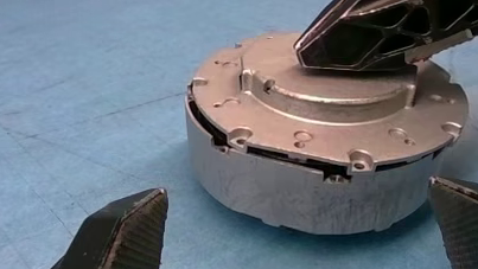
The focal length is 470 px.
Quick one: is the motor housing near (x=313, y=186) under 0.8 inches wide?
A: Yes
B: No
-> B
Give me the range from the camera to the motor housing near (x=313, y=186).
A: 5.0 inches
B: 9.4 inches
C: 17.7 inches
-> A
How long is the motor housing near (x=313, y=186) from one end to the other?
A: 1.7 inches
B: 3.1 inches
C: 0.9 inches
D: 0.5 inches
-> B
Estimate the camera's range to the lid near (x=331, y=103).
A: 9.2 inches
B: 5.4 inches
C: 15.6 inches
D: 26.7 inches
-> B
